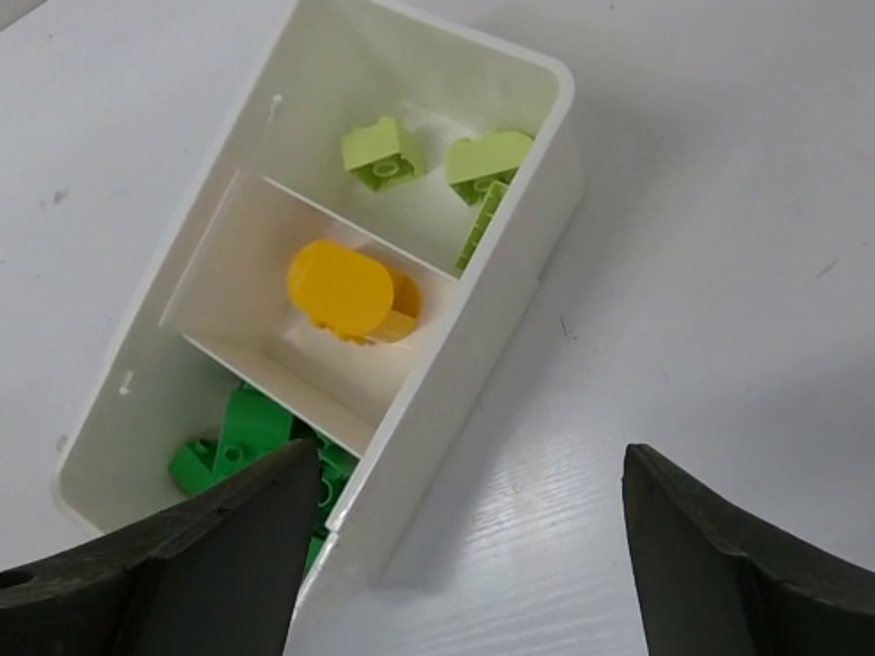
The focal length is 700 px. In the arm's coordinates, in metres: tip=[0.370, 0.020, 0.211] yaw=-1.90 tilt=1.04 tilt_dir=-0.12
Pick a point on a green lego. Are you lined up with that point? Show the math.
Green lego: at (382, 154)
Where the gripper would land if it went straight down: (620, 462)
Error right in the image: about -0.107 m
Error up in the image: about 0.150 m
Image right, in the arm's axes = (cos(yaw), sin(yaw)) = (cos(-1.90), sin(-1.90)) = (-0.323, -0.946)
Image up, in the arm's axes = (-sin(yaw), cos(yaw)) = (0.946, -0.323)
Move = error right * image right + error up * image up = -0.107 * (-0.323, -0.946) + 0.150 * (0.946, -0.323) = (0.176, 0.053) m
New position = tip + move = (0.370, 0.020) + (0.176, 0.053) = (0.546, 0.073) m
Length of the move = sqrt(0.176^2 + 0.053^2) = 0.184 m
Lined up (within 0.02 m)? 0.184 >= 0.02, so no
